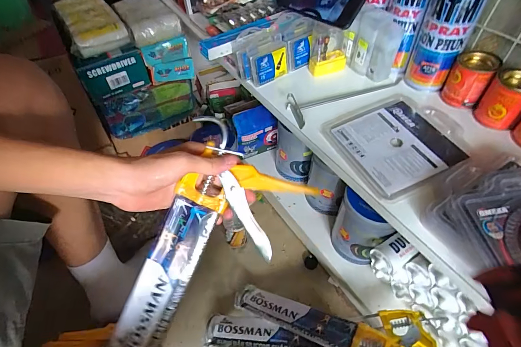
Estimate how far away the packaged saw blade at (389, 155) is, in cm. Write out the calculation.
Edges: (328, 130), (467, 157)
Physical span ≈ 20.3 cm
Apparent span = √((467 - 328)² + (157 - 130)²) = 142 px
Focal length ≈ 300 px
Distance = focal length × physical span / apparent span = 300 × 20.3 / 142 = 42.9 cm
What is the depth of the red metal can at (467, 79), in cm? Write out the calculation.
Edges: (485, 51), (451, 106)
Physical span ≈ 9.7 cm
Apparent span = √((485 - 451)² + (106 - 51)²) = 65 px
Distance = focal length × physical span / apparent span = 300 × 9.7 / 65 = 44.8 cm
